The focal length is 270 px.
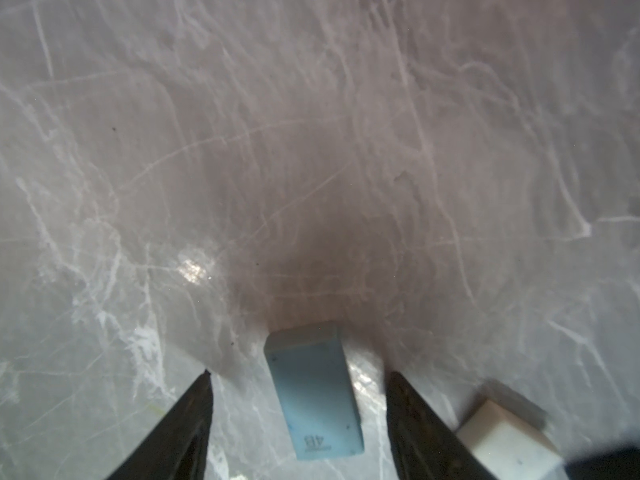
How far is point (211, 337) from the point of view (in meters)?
0.098

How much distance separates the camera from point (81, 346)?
10.1 cm

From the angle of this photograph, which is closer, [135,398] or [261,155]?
[261,155]

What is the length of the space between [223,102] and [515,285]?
0.344ft

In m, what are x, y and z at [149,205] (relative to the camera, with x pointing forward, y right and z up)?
(0.087, -0.058, 0.011)

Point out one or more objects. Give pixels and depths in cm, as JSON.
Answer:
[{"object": "light blue eraser", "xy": [315, 391], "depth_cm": 9.0}, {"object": "worktop", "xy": [300, 166], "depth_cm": 8.2}]

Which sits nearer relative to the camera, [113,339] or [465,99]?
[465,99]

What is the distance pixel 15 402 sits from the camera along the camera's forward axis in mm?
109

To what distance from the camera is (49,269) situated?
0.093 metres

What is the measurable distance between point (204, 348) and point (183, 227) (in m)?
0.044

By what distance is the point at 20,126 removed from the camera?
8.1 centimetres

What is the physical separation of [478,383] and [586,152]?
0.074 m

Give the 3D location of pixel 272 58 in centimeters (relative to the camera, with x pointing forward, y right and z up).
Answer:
(7.5, -1.4, 4.9)

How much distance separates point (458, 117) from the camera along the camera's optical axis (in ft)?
0.256

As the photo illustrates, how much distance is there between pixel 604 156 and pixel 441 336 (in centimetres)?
6.6

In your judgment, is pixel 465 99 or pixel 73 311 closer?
pixel 465 99

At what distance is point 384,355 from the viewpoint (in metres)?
0.097

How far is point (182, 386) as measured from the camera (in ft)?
0.341
